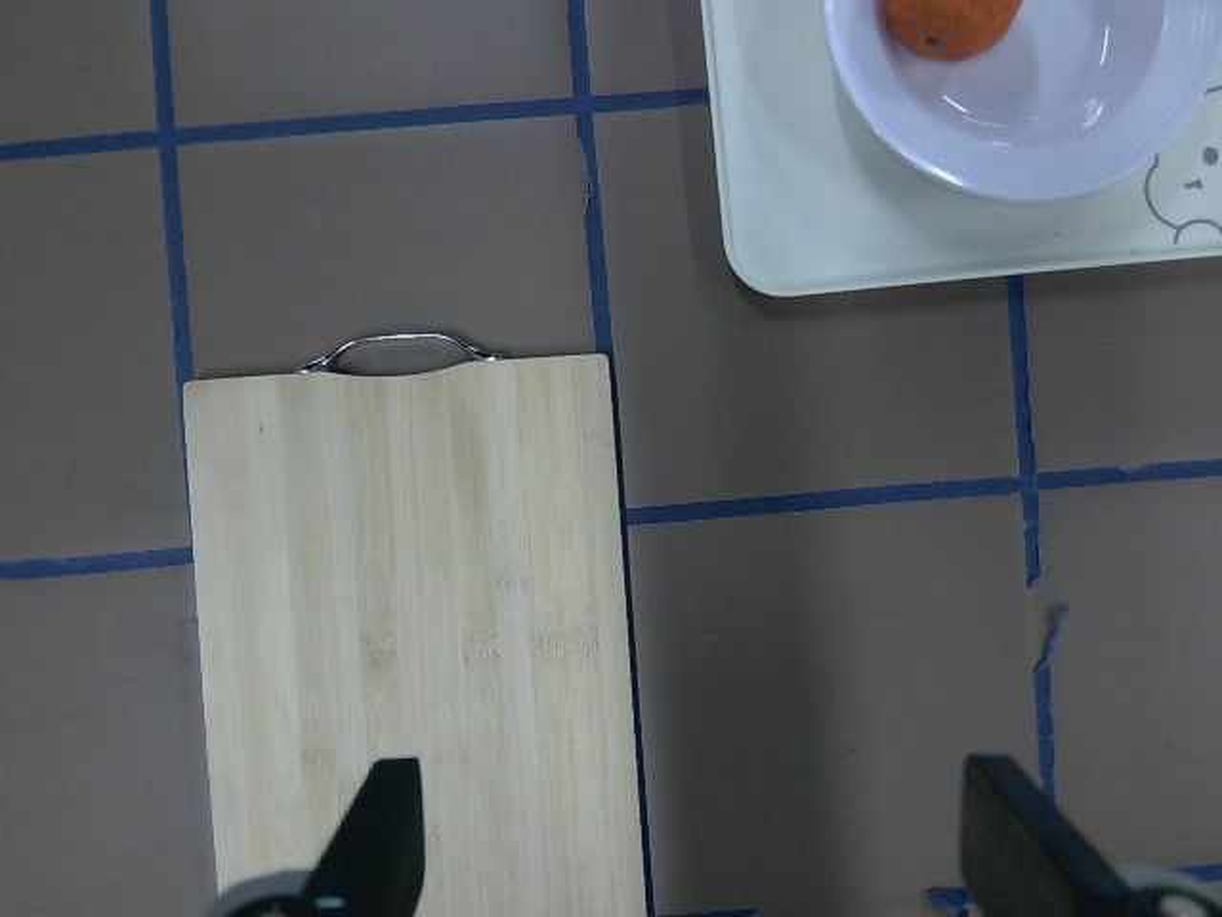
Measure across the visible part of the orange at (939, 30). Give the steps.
True size ≈ 6.3 cm
Edge pixels: (890, 30), (1005, 30)
Size in pixels = 1005 − 890 = 115 px
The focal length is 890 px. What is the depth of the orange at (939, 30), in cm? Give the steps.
Depth = focal length × true size / size in pixels = 890 × 6.3 / 115 = 48.8 cm
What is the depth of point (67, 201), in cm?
51.2
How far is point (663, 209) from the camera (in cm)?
51.4
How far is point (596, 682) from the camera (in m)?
0.506
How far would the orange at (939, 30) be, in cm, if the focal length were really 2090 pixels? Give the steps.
Depth = focal length × true size / size in pixels = 2090 × 6.3 / 115 = 114.5 cm
